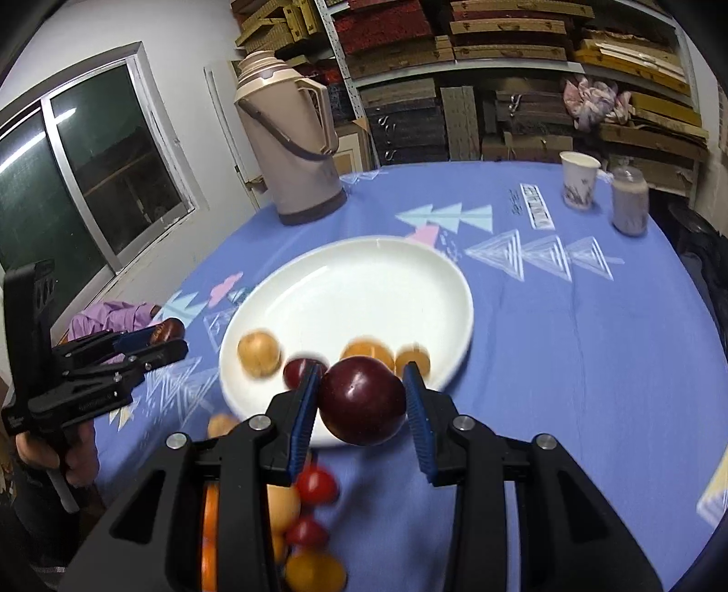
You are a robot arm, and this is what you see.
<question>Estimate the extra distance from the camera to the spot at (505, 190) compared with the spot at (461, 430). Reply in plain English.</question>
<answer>37.7 cm, approximately.</answer>
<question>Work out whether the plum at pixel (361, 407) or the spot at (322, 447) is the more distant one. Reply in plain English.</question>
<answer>That would be the spot at (322, 447).</answer>
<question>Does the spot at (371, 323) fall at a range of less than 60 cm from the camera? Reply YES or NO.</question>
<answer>YES</answer>
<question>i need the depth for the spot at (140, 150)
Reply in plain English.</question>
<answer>That's 97.0 cm.</answer>
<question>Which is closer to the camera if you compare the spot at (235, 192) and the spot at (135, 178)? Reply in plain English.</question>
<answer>Closer: the spot at (135, 178)</answer>
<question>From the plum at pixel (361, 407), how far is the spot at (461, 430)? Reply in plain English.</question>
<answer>They're about 4.5 cm apart.</answer>
